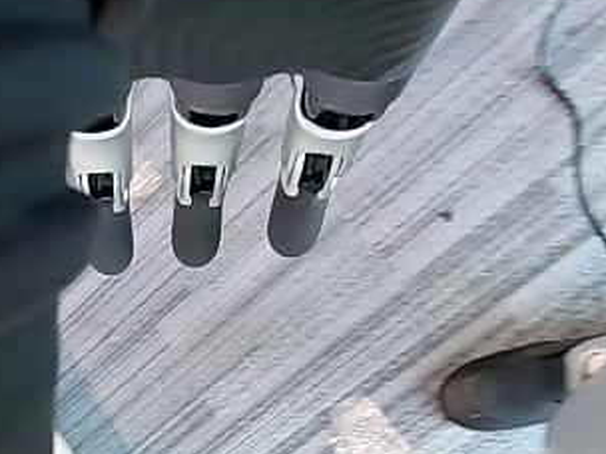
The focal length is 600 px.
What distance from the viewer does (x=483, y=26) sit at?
2.088 feet

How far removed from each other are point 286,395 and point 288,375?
0.066 ft

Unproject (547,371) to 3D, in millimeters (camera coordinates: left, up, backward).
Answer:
(-197, -123, -550)

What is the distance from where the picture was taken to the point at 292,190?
169 millimetres

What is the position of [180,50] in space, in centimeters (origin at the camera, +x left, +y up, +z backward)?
(1.8, 2.6, -9.2)

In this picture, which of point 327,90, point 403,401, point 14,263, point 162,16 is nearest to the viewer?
point 14,263

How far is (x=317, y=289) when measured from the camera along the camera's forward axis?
61.8 cm

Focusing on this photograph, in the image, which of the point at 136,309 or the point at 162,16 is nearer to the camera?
the point at 162,16

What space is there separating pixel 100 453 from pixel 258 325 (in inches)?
9.66

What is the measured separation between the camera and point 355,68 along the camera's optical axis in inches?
4.27

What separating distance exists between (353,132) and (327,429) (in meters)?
0.497

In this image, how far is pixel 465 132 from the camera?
61.8cm

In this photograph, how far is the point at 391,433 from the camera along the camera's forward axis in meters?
0.582

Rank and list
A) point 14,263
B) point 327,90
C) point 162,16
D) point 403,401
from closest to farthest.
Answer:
point 14,263, point 162,16, point 327,90, point 403,401

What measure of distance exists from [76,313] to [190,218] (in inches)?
21.94

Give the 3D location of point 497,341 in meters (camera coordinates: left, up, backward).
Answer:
(-0.167, -0.104, -0.578)

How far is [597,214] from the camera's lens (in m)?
0.584

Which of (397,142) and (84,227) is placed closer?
(84,227)

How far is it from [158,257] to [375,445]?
0.303 meters

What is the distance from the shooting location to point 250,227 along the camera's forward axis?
0.655 m

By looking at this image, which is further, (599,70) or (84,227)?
(599,70)

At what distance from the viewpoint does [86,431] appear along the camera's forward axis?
0.653 meters
